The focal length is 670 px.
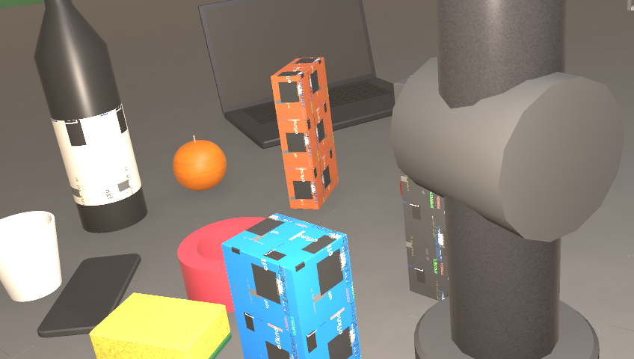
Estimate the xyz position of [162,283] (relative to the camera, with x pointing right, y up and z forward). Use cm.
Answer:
(-17.0, -11.4, 73.2)

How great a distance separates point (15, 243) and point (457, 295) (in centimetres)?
46.3

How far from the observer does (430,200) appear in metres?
0.597

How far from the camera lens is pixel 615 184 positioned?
82.0 cm

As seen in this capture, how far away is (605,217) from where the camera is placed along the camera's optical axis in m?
0.747

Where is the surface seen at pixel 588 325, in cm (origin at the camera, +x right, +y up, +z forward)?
(21.2, -11.4, 52.1)

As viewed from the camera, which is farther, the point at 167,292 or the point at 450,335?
the point at 167,292

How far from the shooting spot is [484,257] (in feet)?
1.510

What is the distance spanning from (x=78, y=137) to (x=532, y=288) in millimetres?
582

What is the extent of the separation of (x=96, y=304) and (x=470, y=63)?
474 millimetres

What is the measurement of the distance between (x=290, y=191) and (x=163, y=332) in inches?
12.51

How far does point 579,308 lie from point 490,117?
280 millimetres

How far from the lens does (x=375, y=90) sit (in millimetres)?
1287

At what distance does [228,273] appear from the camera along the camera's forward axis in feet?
1.754

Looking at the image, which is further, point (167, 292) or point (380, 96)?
point (380, 96)

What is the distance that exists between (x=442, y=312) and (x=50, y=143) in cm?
95.1

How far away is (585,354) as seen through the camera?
0.491m

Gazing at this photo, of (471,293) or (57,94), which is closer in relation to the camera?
(471,293)

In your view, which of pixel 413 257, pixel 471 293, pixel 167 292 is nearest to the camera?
pixel 471 293

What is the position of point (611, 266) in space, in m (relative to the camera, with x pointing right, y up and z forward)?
(0.289, -0.086, 0.655)

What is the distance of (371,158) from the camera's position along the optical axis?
0.998 meters

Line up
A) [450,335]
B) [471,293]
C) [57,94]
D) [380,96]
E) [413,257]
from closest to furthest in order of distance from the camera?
[471,293], [450,335], [413,257], [57,94], [380,96]

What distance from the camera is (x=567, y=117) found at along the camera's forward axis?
405 millimetres
